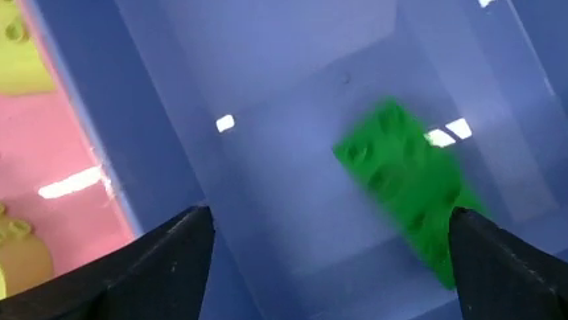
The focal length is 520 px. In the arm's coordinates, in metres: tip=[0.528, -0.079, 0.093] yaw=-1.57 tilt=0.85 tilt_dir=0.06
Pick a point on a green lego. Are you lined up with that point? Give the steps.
Green lego: at (407, 173)
Spot straight below the gripper: (345, 191)
Offset right in the image ≈ 0.025 m
Offset up in the image ≈ 0.010 m
Image right, in the arm's axes = (cos(yaw), sin(yaw)) = (cos(-1.57), sin(-1.57)) = (0.001, -1.000)
Image up, in the arm's axes = (-sin(yaw), cos(yaw)) = (1.000, 0.001)
Move = offset right * image right + offset up * image up = 0.025 * (0.001, -1.000) + 0.010 * (1.000, 0.001) = (0.010, -0.025) m
New position = tip + move = (0.528, -0.079) + (0.010, -0.025) = (0.538, -0.104) m
Distance to move = sqrt(0.010^2 + (-0.025)^2) = 0.027 m
Lined up (within 0.02 m)? 0.027 >= 0.02, so no
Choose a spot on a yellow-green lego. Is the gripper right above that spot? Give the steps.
Yellow-green lego: at (5, 54)
Spot straight below the gripper: (345, 191)
Offset right in the image ≈ -0.143 m
Offset up in the image ≈ 0.061 m
Image right, in the arm's axes = (cos(yaw), sin(yaw)) = (cos(-1.57), sin(-1.57)) = (0.001, -1.000)
Image up, in the arm's axes = (-sin(yaw), cos(yaw)) = (1.000, 0.001)
Move = offset right * image right + offset up * image up = -0.143 * (0.001, -1.000) + 0.061 * (1.000, 0.001) = (0.061, 0.143) m
New position = tip + move = (0.528, -0.079) + (0.061, 0.143) = (0.589, 0.064) m
Distance to move = sqrt(0.061^2 + 0.143^2) = 0.155 m
Lined up (within 0.02 m)? 0.155 >= 0.02, so no
